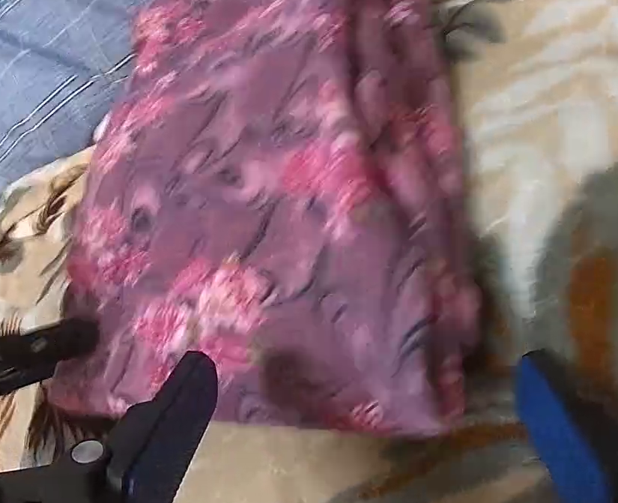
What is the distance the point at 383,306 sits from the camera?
0.116 m

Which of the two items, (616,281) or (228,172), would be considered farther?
(228,172)

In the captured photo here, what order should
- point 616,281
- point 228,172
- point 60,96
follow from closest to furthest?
point 616,281 → point 228,172 → point 60,96

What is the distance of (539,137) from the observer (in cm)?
12.2

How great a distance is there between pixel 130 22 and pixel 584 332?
1.321 ft

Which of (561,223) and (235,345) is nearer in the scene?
(561,223)

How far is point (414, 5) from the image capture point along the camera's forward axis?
18.8 centimetres

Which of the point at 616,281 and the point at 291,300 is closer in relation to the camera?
the point at 616,281

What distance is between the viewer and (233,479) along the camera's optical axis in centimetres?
12.3

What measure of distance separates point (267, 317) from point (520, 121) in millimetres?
99

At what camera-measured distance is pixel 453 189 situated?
132 mm

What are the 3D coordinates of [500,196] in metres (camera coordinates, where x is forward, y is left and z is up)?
(0.121, -0.053, 0.015)

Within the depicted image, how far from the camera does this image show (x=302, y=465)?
4.48 inches

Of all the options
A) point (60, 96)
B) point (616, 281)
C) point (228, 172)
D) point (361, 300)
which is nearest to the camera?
point (616, 281)

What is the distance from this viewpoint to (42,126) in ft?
1.431

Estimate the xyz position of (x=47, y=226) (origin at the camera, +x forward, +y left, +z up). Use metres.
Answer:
(0.407, 0.260, 0.022)

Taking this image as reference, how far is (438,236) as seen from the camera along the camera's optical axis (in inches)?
4.78

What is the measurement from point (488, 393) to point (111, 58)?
412 millimetres

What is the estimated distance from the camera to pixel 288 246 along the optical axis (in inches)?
5.66

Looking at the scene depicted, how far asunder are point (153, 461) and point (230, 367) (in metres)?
0.065

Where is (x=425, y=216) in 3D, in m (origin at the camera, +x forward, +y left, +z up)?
(0.125, -0.032, 0.010)

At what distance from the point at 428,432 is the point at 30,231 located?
46.5 cm

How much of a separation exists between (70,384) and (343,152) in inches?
6.44
